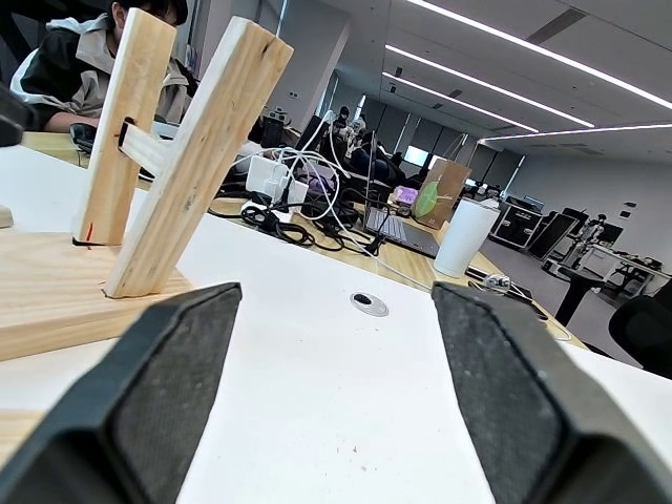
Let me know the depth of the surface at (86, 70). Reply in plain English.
The camera depth at the surface at (86, 70) is 93.8 centimetres.
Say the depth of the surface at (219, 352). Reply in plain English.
In this image, the depth of the surface at (219, 352) is roughly 8.8 centimetres.
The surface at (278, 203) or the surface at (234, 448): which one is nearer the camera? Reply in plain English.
In the comparison between the surface at (278, 203) and the surface at (234, 448), the closer to the camera is the surface at (234, 448).
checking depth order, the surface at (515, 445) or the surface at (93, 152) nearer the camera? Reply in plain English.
Between the surface at (515, 445) and the surface at (93, 152), the one more in the foreground is the surface at (515, 445).
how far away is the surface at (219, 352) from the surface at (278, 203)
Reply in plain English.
The surface at (278, 203) and the surface at (219, 352) sit about 59.9 centimetres from each other.
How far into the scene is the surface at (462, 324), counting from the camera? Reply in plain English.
Seen from the camera, the surface at (462, 324) lies at a depth of 8.2 centimetres.
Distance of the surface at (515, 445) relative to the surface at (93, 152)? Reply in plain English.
A string stretched from the surface at (93, 152) to the surface at (515, 445) would measure 36.7 centimetres.
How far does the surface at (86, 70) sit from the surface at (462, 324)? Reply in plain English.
Between the surface at (462, 324) and the surface at (86, 70), the distance is 130.3 centimetres.
